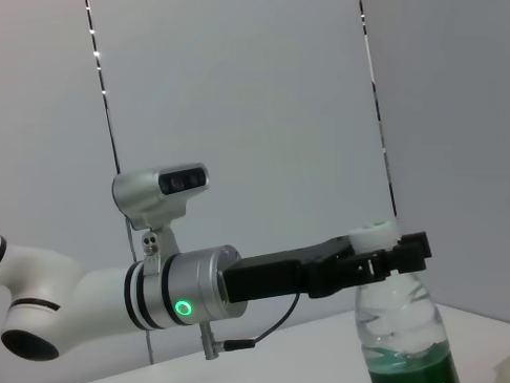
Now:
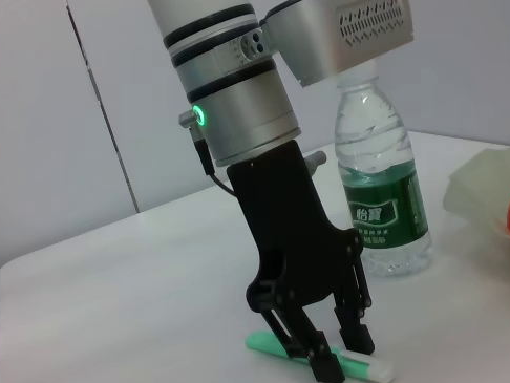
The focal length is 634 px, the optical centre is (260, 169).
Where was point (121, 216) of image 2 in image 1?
[133, 366]
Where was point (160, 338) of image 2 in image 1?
out of view
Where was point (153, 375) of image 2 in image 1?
out of view
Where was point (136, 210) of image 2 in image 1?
[151, 360]
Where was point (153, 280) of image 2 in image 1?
out of view
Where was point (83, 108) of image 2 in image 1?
[113, 249]
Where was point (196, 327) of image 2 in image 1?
out of view
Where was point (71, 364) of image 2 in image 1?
out of view
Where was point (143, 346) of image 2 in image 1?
out of view
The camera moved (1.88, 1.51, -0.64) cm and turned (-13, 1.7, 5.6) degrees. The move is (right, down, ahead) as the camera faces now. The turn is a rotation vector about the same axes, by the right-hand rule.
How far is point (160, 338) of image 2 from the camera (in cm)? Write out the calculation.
In image 1: out of view, so can't triangulate
Depth ~ 53.0 cm
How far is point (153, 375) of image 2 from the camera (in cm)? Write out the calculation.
In image 1: out of view, so can't triangulate
Depth ~ 47.8 cm
